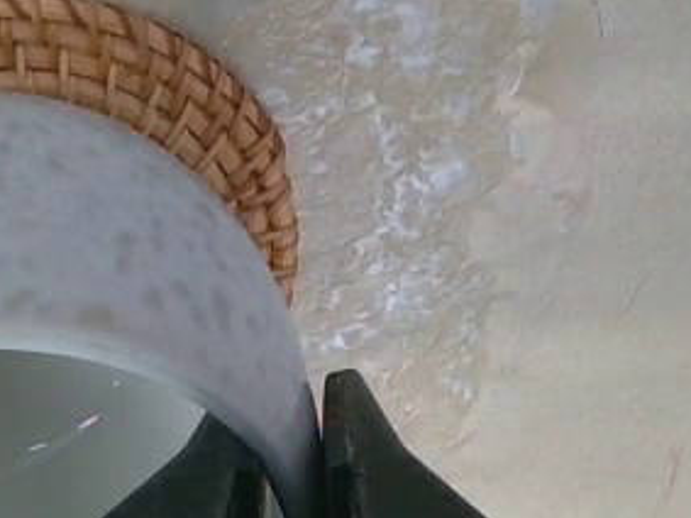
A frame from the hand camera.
How far is point [118, 42] located from point [118, 1], in mm?
8
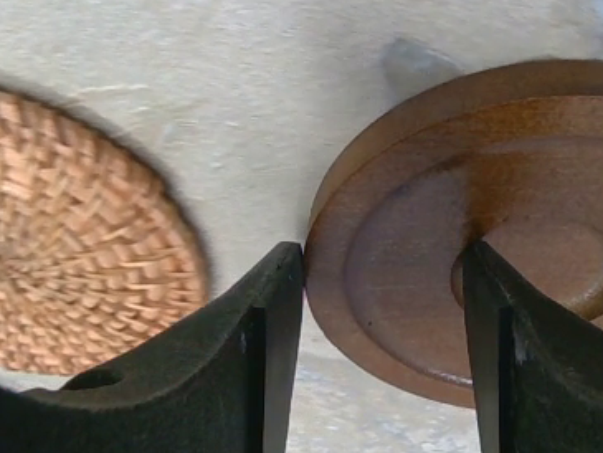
How far is point [496, 268] located from point [132, 179], in mm?
79
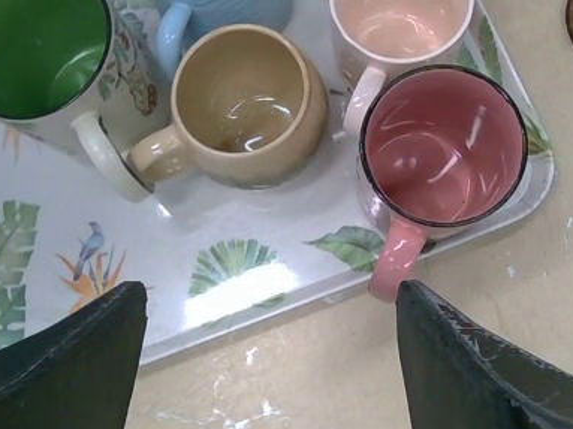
How far is point [8, 281] located from point [498, 235], in mm?
364
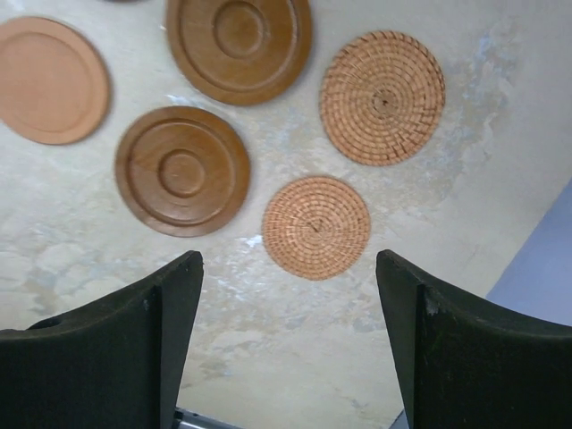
How far is point [266, 332] located from point [312, 105], in mm?
223
